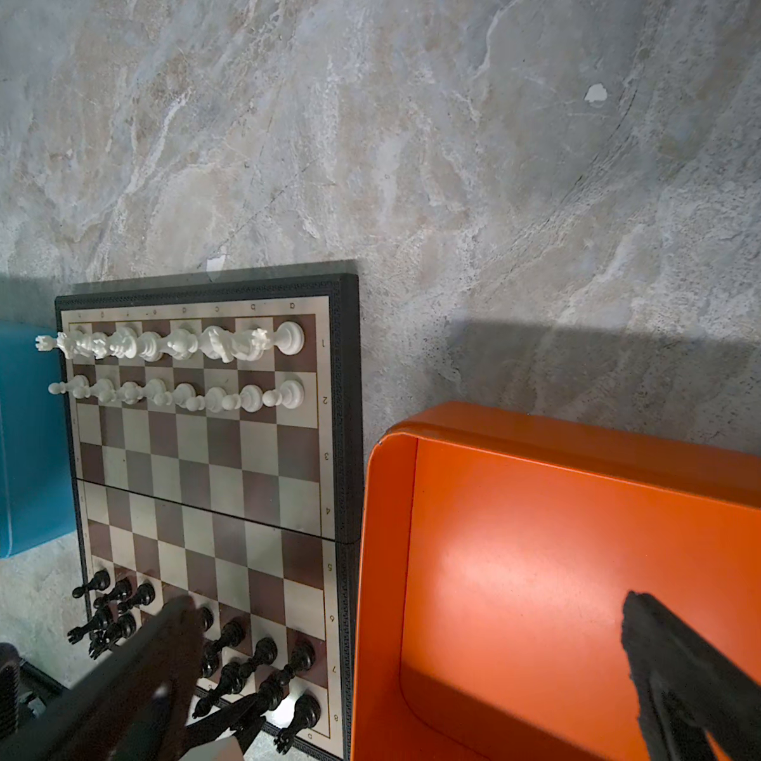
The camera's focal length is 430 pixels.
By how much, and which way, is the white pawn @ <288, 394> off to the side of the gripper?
66 millimetres to the left.
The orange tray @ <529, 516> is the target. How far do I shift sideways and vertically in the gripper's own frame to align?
62 millimetres to the right, 68 millimetres down.
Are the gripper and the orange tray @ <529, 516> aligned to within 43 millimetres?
Nope.
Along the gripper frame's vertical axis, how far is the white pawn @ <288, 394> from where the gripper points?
33 millimetres down.
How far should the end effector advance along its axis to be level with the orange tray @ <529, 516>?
About 99 millimetres.
